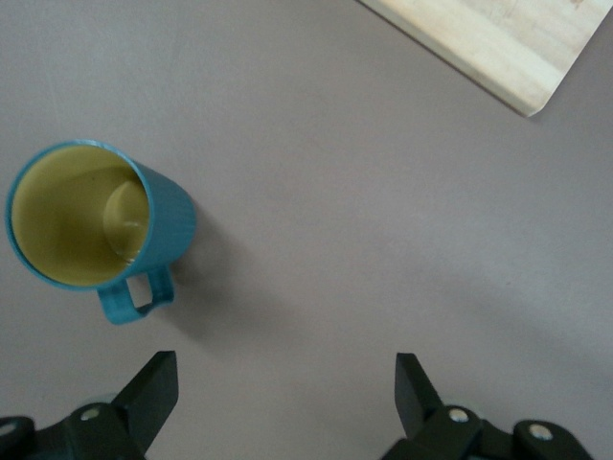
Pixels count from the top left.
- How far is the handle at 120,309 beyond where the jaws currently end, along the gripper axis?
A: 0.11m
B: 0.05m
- B: 0.05m
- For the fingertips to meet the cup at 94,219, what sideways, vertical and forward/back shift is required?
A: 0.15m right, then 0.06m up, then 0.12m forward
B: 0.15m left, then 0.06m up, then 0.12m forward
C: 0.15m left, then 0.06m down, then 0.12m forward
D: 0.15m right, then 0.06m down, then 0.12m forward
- B: 0.15m left, then 0.06m up, then 0.12m forward
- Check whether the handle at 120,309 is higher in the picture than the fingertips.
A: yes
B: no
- A: yes
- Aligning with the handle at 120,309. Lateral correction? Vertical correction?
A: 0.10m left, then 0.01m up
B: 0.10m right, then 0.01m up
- A: 0.10m left, then 0.01m up
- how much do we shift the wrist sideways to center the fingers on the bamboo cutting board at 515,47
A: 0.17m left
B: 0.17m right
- B: 0.17m right
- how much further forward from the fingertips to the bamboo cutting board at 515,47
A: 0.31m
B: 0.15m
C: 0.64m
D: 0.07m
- B: 0.15m
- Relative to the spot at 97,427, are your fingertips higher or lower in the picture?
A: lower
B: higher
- B: higher
